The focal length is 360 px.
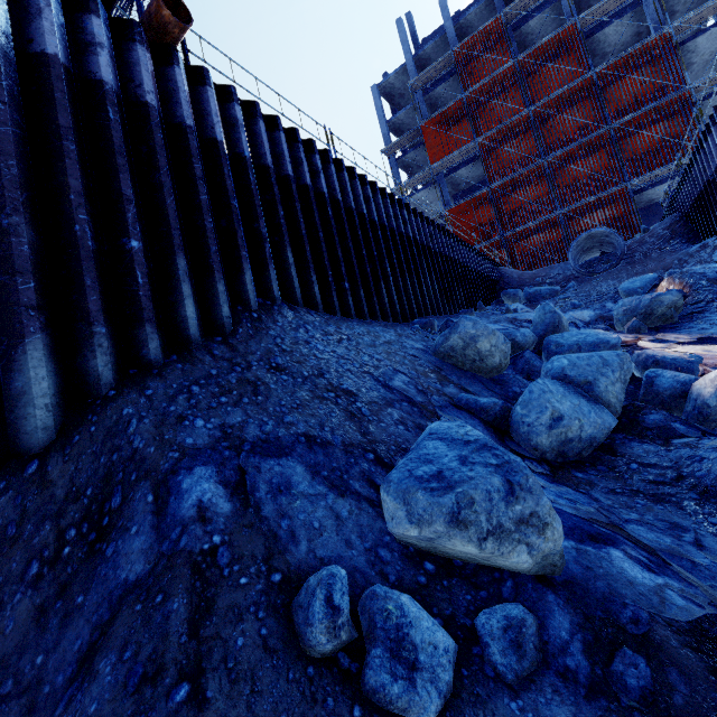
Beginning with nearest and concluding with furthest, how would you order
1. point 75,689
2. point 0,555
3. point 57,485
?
point 75,689
point 0,555
point 57,485

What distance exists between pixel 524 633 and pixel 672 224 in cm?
2018

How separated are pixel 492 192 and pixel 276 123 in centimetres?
2573

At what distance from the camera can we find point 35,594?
234 centimetres

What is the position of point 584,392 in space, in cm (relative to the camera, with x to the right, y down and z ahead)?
(291, 44, 462)

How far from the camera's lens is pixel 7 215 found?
318 centimetres

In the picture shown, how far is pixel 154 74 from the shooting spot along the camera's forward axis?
4926 mm

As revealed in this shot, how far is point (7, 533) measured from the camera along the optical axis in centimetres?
260

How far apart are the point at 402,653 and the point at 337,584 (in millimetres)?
453

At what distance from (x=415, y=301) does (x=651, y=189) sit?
2527 centimetres

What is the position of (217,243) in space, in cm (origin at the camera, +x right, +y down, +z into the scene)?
(-199, -163, 509)

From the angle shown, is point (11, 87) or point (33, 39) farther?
point (33, 39)

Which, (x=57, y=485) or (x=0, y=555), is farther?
(x=57, y=485)

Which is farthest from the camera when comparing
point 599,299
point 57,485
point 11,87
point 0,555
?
point 599,299

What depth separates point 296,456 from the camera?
125 inches

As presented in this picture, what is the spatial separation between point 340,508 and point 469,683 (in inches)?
51.0

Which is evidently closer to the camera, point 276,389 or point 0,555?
point 0,555

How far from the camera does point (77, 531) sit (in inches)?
103

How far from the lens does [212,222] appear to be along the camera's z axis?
5008 millimetres

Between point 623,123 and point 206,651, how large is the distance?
33.0 meters

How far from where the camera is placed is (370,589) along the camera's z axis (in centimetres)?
209

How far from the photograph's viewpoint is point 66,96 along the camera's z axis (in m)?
3.82

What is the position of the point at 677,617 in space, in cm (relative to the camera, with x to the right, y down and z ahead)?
(173, 141, 194)
